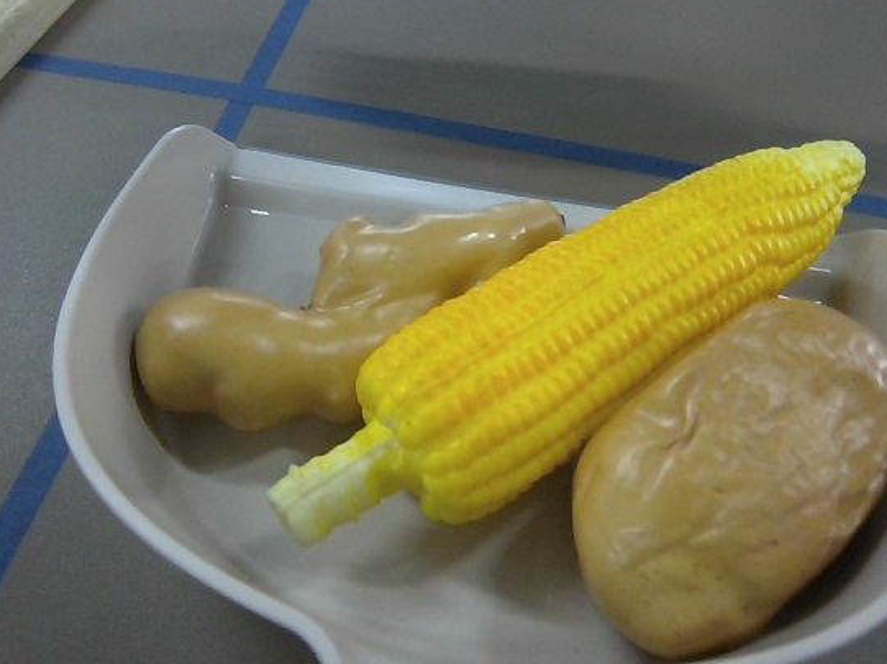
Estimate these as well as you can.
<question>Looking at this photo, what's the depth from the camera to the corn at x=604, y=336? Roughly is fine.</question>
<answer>approximately 0.18m</answer>
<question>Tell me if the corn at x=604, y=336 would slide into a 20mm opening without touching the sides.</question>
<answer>no</answer>
